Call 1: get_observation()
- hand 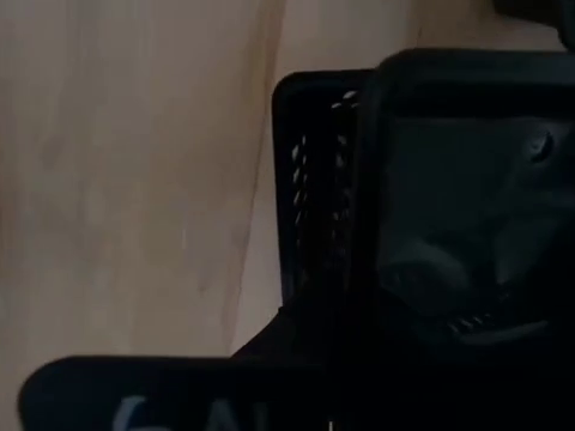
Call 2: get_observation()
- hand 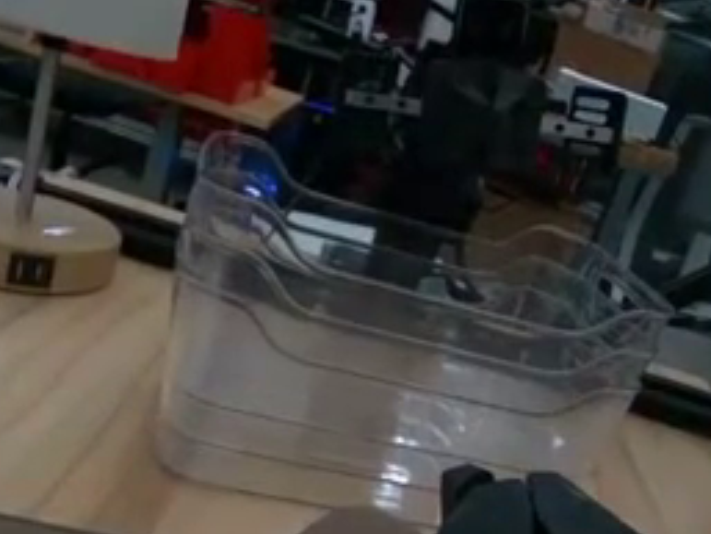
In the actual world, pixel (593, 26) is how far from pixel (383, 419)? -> Close to 2.037 meters.
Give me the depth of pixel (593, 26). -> The camera is 2.270 meters from pixel (593, 26).
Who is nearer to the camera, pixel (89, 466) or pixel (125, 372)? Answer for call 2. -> Pixel (89, 466).
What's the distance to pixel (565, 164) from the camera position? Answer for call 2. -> Roughly 0.606 meters from the viewpoint.
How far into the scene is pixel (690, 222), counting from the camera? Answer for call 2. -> Roughly 3.059 meters.
